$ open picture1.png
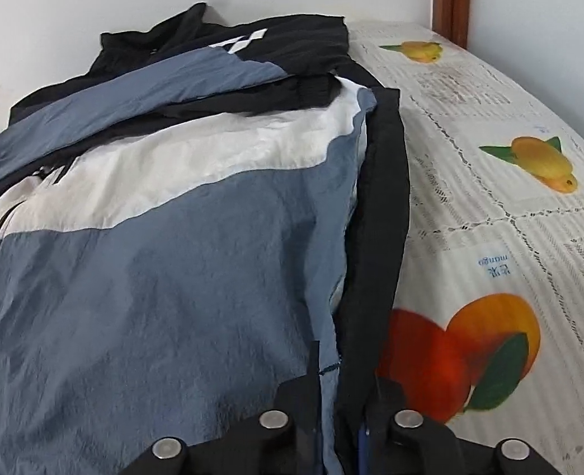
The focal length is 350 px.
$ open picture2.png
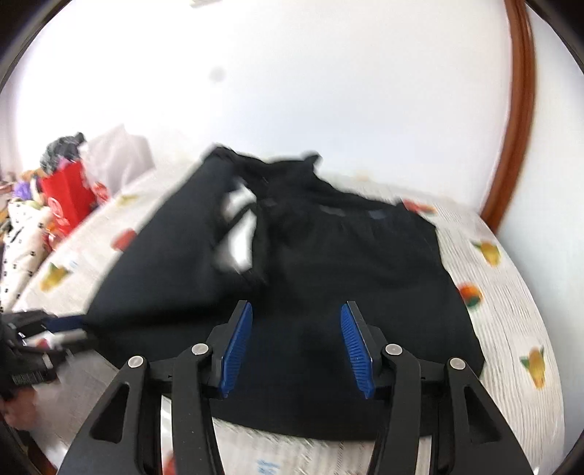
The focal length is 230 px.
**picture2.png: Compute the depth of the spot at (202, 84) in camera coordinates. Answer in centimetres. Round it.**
42 cm

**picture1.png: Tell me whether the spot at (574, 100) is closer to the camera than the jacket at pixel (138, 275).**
no

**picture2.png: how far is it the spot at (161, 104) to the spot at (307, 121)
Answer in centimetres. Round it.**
42 cm

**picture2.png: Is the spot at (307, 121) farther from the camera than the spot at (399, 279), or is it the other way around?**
the spot at (307, 121)

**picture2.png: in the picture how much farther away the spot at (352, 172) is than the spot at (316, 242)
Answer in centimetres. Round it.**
21 cm

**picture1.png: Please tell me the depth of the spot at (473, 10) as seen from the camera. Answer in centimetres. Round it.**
43 cm

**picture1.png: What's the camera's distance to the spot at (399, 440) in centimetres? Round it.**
6 cm

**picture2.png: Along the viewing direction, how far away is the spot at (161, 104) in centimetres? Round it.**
45 cm

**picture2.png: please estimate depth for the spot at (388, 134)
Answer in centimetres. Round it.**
44 cm

